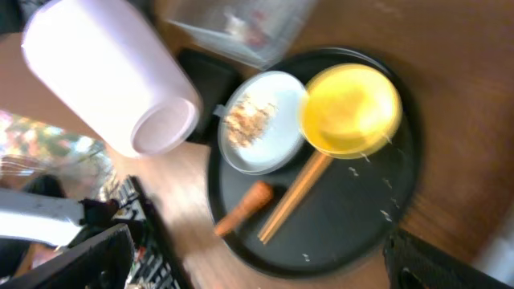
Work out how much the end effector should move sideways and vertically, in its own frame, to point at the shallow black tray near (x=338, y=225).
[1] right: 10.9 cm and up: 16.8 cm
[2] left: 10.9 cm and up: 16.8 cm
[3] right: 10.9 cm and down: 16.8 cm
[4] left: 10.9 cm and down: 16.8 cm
[3]

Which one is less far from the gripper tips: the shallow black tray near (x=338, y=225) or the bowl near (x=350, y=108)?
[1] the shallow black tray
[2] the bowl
[1]

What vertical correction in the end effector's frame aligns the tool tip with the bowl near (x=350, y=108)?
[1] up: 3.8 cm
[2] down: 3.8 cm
[2]

